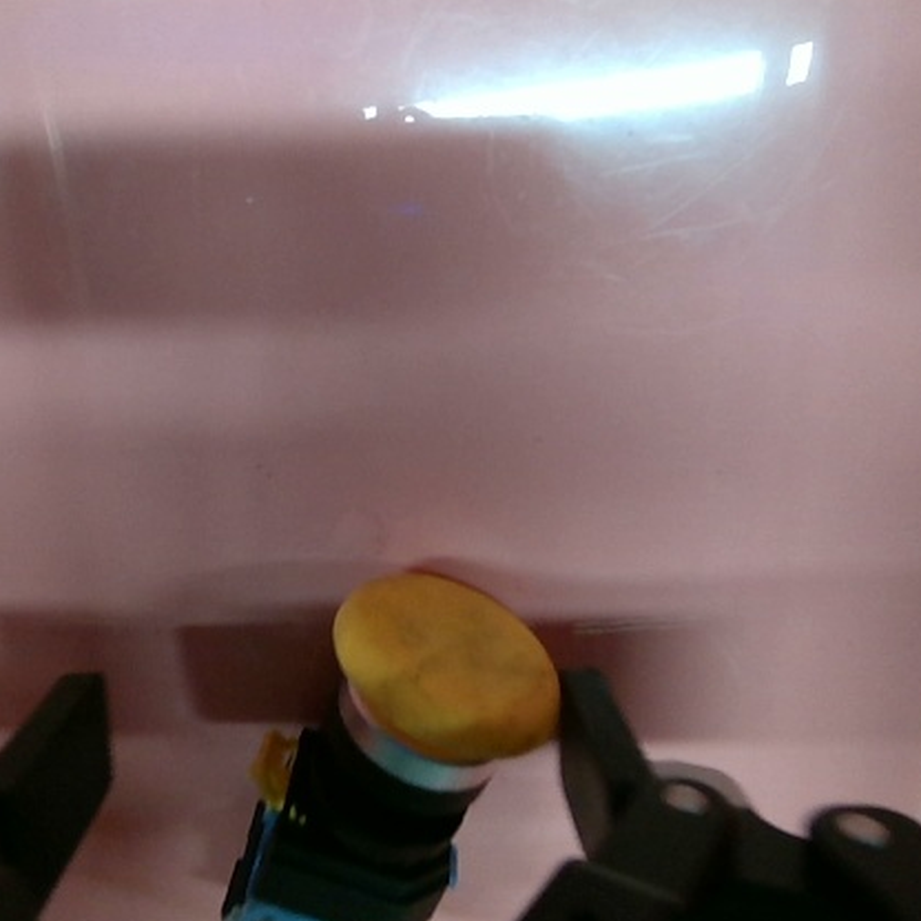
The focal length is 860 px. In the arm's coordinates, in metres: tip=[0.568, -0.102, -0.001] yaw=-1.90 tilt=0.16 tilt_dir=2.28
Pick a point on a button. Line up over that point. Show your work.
Button: pixel (443, 669)
Where the gripper would land: (336, 720)
Offset right in the image ≈ 0.020 m
Offset up in the image ≈ 0.021 m
Image right, in the arm's axes = (cos(yaw), sin(yaw)) = (cos(-1.90), sin(-1.90)) = (-0.323, -0.946)
Image up, in the arm's axes = (-sin(yaw), cos(yaw)) = (0.946, -0.323)
Move = offset right · image right + offset up · image up = 0.020 · (-0.323, -0.946) + 0.021 · (0.946, -0.323) = (0.013, -0.026) m
Goal = tip + move = (0.568, -0.102) + (0.013, -0.026) = (0.581, -0.128) m
Distance to move = √(0.013² + (-0.026)²) = 0.029 m
Lined up to begin with (within 0.02 m)? 0.029 ≥ 0.02, so no
